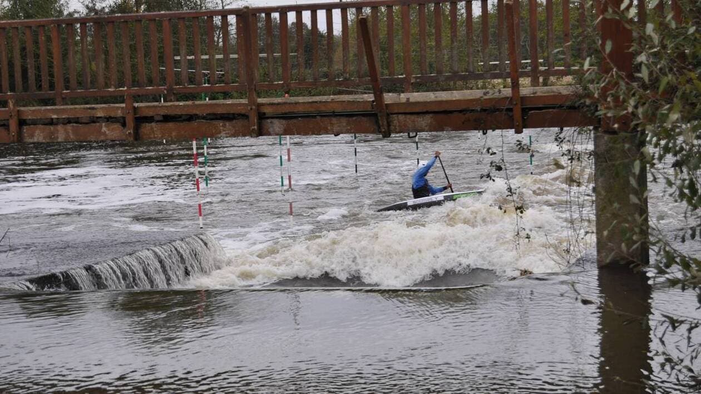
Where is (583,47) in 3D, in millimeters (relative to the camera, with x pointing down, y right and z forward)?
(-1337, 2082, 7738)

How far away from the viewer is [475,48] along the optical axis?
53.8 ft

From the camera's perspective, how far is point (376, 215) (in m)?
16.8

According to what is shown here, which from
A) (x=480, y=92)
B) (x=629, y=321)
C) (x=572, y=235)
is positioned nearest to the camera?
(x=629, y=321)

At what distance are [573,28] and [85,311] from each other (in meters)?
7.71

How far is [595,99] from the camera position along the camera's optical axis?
193 inches

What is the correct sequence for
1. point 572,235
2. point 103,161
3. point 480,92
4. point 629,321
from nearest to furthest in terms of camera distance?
point 629,321, point 480,92, point 572,235, point 103,161

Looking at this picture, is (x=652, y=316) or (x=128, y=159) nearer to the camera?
(x=652, y=316)

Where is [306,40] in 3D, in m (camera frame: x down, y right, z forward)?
(-3.90, -1.09, 21.58)

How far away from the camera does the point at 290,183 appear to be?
56.0 feet

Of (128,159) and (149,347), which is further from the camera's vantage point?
(128,159)

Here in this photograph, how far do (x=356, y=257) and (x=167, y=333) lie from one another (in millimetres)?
5651

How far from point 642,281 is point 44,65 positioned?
608cm

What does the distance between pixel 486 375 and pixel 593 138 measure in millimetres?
3461

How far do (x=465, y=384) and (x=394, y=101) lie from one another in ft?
11.6

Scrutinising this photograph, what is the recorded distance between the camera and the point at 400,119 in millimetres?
8672

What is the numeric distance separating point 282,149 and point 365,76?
22.1m

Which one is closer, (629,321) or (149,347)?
(629,321)

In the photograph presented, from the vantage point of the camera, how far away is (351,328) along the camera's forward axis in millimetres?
7332

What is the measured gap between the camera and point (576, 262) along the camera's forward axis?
33.2ft

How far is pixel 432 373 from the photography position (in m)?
6.00

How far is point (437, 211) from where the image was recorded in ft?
53.8

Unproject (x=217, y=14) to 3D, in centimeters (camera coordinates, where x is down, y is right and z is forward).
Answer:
(-175, -127, 832)
